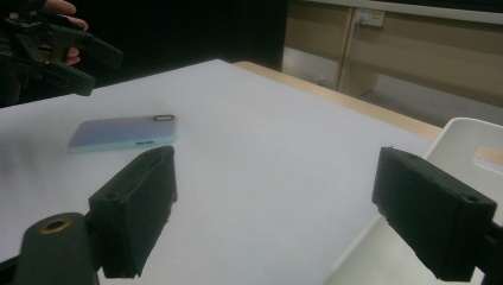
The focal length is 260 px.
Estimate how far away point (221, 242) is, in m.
0.24
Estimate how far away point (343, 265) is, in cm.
13.0
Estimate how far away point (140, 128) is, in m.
0.40
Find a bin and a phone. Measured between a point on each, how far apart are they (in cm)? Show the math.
Bin: pixel (469, 133), depth ≈ 24.3 cm
Phone: pixel (121, 132), depth ≈ 39.4 cm
Offset in the image plane ≈ 40.6 cm
Depth offset = 39.4 − 24.3 = 15.1 cm
Straight-line distance = √(offset in the image plane² + depth offset²) = √(40.6² + 15.1²) = 43.3 cm
